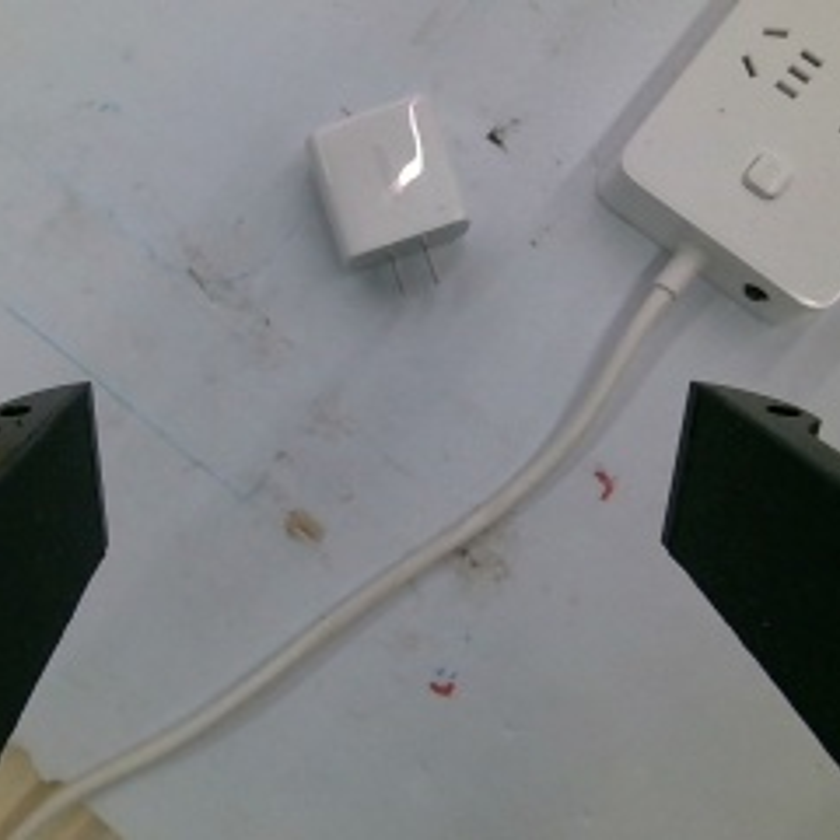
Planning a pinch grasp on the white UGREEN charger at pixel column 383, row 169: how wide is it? 46 millimetres or so.
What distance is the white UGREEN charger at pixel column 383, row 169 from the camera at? Estimated at 262 millimetres.
